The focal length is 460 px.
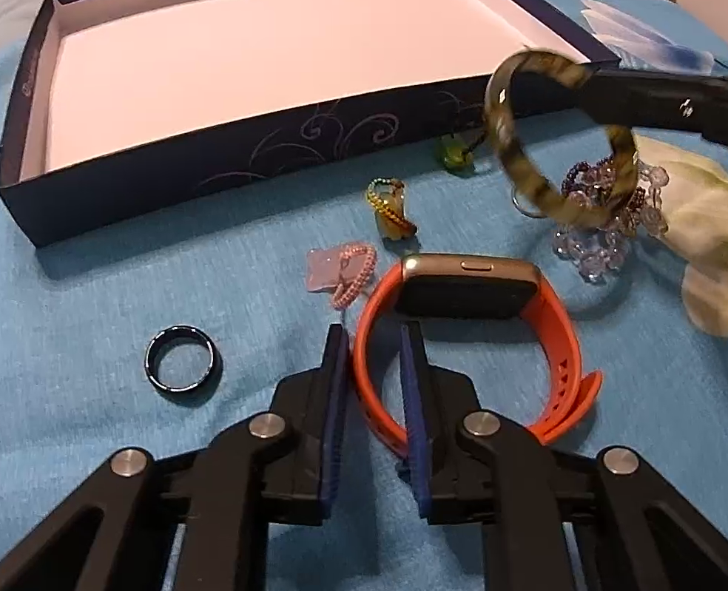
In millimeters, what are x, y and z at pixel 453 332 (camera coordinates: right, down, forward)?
(28, 12, 141)

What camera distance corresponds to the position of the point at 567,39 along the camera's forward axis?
22.5cm

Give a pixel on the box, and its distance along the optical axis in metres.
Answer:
(235, 167), 0.152 metres

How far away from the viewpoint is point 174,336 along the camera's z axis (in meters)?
0.128

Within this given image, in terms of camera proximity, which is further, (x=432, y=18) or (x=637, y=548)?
(x=432, y=18)

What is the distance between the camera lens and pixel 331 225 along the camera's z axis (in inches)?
6.19

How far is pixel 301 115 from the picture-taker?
145 millimetres

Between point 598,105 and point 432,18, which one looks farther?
point 432,18

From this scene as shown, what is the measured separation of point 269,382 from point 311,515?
59 mm

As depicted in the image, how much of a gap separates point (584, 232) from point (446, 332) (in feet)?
0.246

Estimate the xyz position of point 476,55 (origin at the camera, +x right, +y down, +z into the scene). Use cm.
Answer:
(6.5, -13.6, 23.0)

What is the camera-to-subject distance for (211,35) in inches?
8.38

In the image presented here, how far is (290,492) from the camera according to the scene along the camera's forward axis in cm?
7.0

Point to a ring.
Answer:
[185, 361]

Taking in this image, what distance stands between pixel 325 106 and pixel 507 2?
20.4 cm

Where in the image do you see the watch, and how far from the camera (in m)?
(468, 330), 0.142 m

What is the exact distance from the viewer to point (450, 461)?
7.7 cm

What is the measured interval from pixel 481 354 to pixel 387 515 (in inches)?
2.25

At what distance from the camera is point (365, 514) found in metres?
0.110
